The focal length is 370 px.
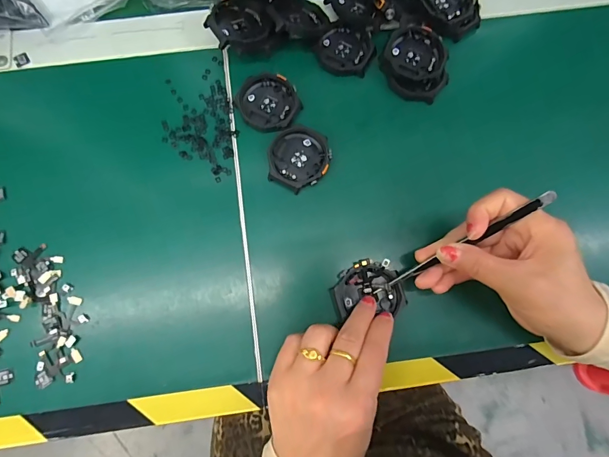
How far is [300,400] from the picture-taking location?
226 millimetres

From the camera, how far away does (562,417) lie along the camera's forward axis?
1.003 meters

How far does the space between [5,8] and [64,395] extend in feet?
1.038

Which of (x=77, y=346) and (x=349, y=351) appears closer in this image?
(x=349, y=351)

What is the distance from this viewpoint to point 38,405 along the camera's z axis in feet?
0.874

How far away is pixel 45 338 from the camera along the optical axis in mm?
275

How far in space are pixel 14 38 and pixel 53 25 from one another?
1.37 inches

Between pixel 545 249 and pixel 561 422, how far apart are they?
1065 mm

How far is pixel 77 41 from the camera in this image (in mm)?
323

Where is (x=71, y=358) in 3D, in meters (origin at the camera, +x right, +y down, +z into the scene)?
(-0.173, 0.096, 0.274)

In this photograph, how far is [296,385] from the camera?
231 millimetres

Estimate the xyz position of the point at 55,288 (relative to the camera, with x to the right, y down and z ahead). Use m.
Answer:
(-0.192, 0.046, 0.283)

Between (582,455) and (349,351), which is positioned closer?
(349,351)

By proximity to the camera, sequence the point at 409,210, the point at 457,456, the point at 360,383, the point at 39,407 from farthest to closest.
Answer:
the point at 409,210
the point at 457,456
the point at 39,407
the point at 360,383

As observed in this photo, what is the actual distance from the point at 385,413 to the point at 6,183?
0.451 metres

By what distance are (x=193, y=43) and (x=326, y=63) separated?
11.9 cm

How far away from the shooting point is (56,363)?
0.273m

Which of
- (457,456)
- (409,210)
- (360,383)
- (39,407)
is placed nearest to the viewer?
(360,383)

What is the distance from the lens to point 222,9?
0.306 metres

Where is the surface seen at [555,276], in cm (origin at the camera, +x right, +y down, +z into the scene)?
(15.5, 2.9, 22.9)

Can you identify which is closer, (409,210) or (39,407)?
(39,407)

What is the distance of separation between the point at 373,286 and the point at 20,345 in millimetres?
268

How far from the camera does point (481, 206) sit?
0.800 ft
